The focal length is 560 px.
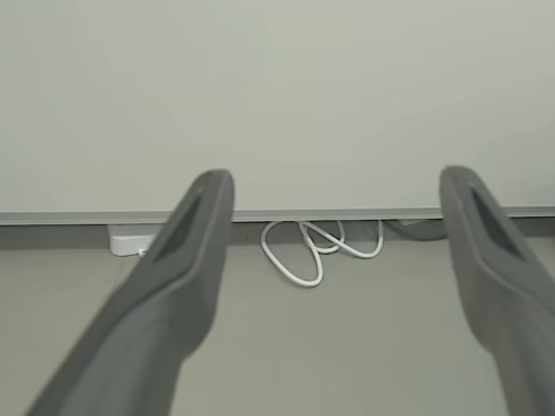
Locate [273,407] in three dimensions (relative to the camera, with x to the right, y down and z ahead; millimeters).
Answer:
(-1, 228, 668)

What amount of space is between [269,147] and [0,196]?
1.202 ft

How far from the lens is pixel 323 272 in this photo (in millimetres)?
852

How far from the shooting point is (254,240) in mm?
903

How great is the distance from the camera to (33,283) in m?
0.814

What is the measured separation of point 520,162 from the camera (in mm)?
819

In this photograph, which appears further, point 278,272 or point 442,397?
point 278,272

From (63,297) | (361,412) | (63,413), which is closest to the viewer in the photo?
(63,413)

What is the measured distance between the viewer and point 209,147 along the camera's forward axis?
2.520ft

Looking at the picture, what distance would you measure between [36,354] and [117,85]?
340 mm

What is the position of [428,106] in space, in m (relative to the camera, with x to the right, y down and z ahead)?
(0.214, -0.143, 0.750)

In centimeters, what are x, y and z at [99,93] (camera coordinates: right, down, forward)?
(-22.0, -14.6, 71.3)

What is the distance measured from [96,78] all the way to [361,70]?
33.5 centimetres

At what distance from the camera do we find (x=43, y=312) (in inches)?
30.39

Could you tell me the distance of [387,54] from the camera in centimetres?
70.1

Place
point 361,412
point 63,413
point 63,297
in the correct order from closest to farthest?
point 63,413 → point 361,412 → point 63,297

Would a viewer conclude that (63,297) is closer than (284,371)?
No

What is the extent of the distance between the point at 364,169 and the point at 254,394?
0.338 m

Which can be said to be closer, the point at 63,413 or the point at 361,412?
the point at 63,413

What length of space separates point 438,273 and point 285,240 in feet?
0.813

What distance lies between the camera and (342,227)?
0.932 metres

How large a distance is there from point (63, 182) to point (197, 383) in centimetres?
32.7

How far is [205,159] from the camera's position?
779mm
